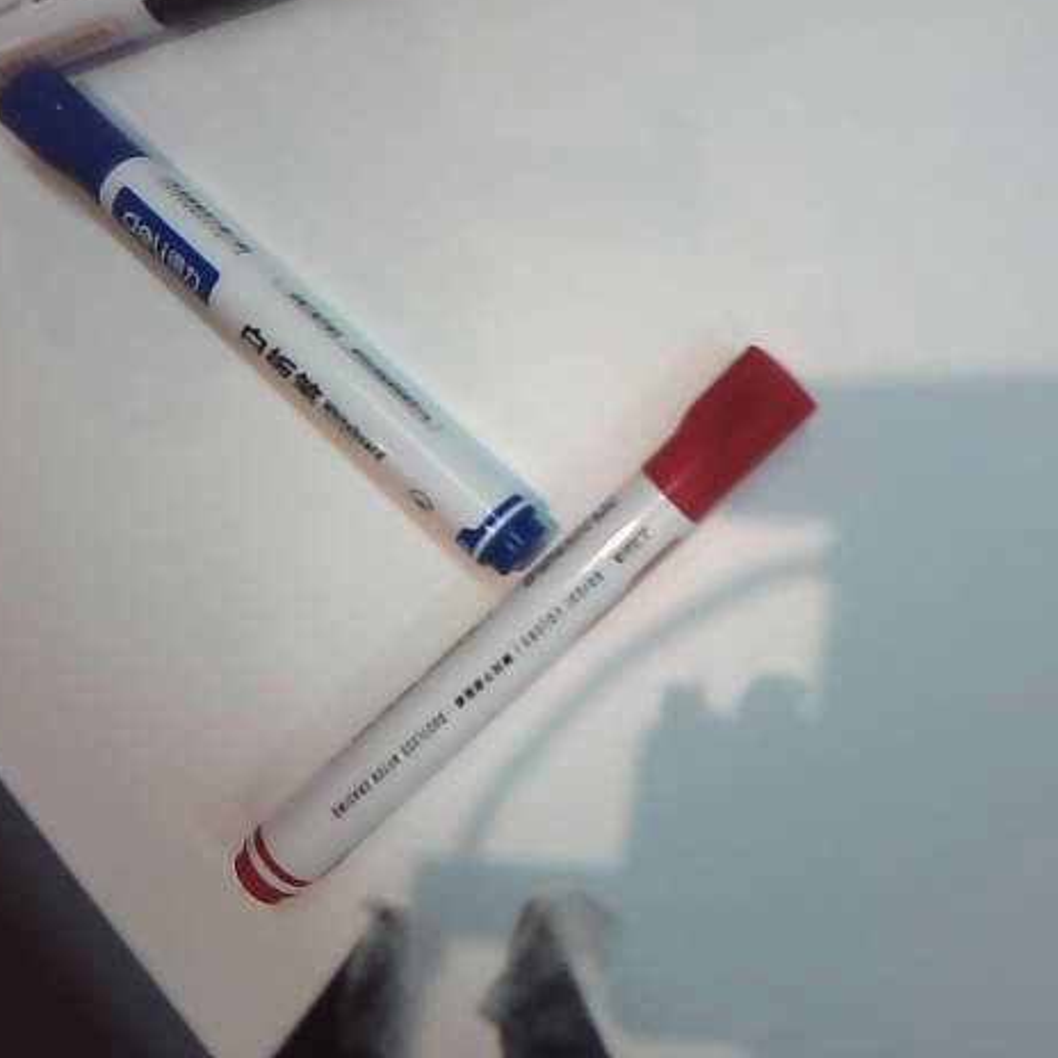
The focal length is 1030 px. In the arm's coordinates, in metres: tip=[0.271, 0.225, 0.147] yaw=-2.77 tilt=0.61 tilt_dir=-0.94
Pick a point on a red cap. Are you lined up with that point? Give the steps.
Red cap: pixel (755, 407)
Going straight down, the gripper lands at: (625, 717)
Offset right in the image: about 0.024 m
Offset up in the image: about 0.059 m
Image right, in the arm's axes = (cos(yaw), sin(yaw)) = (cos(-2.77), sin(-2.77)) = (-0.932, -0.363)
Image up, in the arm's axes = (-sin(yaw), cos(yaw)) = (0.363, -0.932)
Move = offset right * image right + offset up * image up = 0.024 * (-0.932, -0.363) + 0.059 * (0.363, -0.932) = (-0.001, -0.064) m
Goal = tip + move = (0.271, 0.225) + (-0.001, -0.064) = (0.270, 0.161) m
Length of the move = sqrt((-0.001)^2 + (-0.064)^2) = 0.064 m
Lined up (within 0.02 m)? 0.064 >= 0.02, so no
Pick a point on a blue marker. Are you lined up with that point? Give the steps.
Blue marker: pixel (283, 329)
Going straight down, the gripper lands at: (625, 717)
Offset right in the image: about -0.067 m
Offset up in the image: about 0.076 m
Image right, in the arm's axes = (cos(yaw), sin(yaw)) = (cos(-2.77), sin(-2.77)) = (-0.932, -0.363)
Image up, in the arm's axes = (-sin(yaw), cos(yaw)) = (0.363, -0.932)
Move = offset right * image right + offset up * image up = -0.067 * (-0.932, -0.363) + 0.076 * (0.363, -0.932) = (0.090, -0.047) m
Goal = tip + move = (0.271, 0.225) + (0.090, -0.047) = (0.361, 0.178) m
Length of the move = sqrt(0.090^2 + (-0.047)^2) = 0.102 m
Lined up (within 0.02 m)? 0.102 >= 0.02, so no
